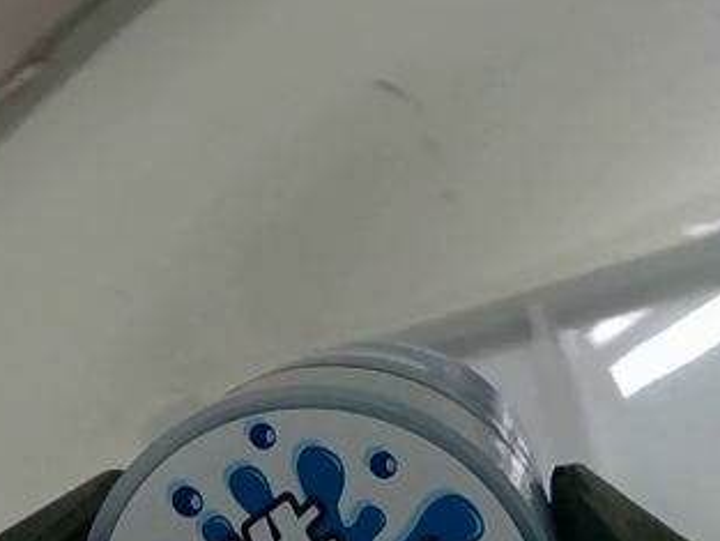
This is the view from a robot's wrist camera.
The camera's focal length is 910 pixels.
distance camera the spot at x=311, y=454
(in inches) A rough figure will do. Number only.
Answer:
4
What distance is the spot at x=521, y=279 from the camera at, in inches? A rough figure will do. Number only.
Answer:
13
As seen in the photo, which lies farther from the camera: the spot at x=238, y=309 or the spot at x=493, y=539?
Answer:
spot at x=238, y=309
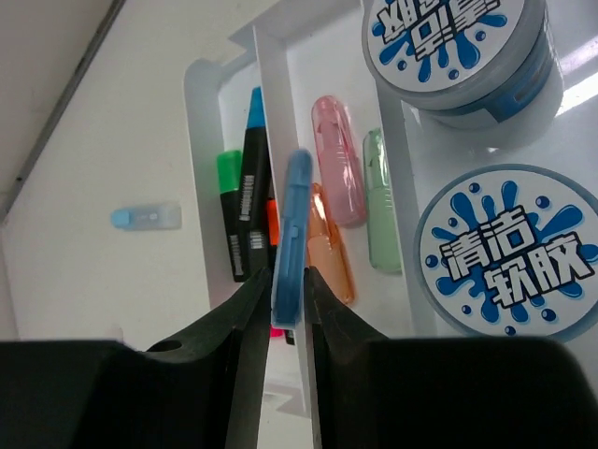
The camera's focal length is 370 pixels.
distance camera the spot at x=387, y=182
(in inches) A rough figure will do. Number only.
Answer:
9
What distance is the spot at x=528, y=281 from the camera at, in inches? A rough figure will do. Number only.
Answer:
5
As seen in the photo, which lies farther from the camera: the spot at x=304, y=163 or the spot at x=127, y=432?
Answer:
spot at x=304, y=163
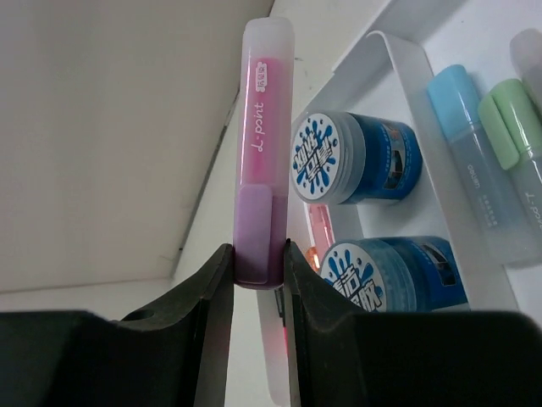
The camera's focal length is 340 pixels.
distance camera the spot at x=433, y=213
(in inches) A rough figure will do. Number only.
Answer:
9
What distance is the spot at x=114, y=147 from the camera at, in inches? A rough figure will do. Number only.
Answer:
24
As seen in the photo, which lies farther from the camera: the spot at x=185, y=165 or the spot at x=373, y=185?
Answer:
spot at x=185, y=165
